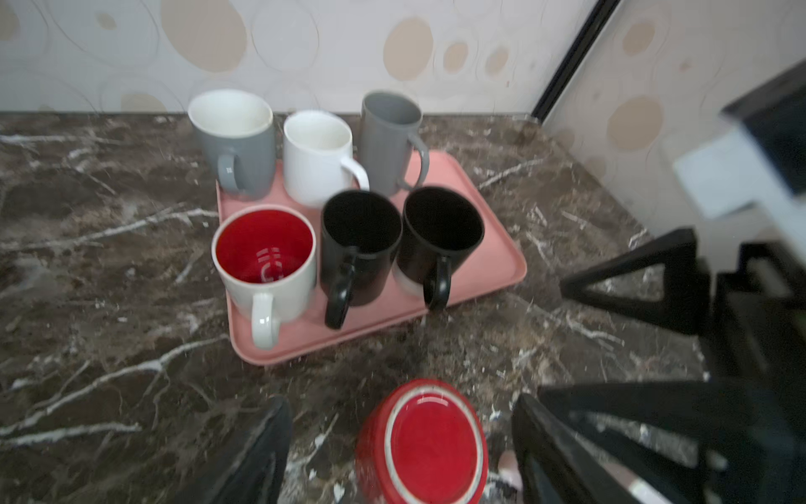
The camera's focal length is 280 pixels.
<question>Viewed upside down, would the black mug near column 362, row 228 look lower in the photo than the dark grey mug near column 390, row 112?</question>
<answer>no</answer>
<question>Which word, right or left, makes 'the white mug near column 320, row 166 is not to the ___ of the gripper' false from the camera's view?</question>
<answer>left</answer>
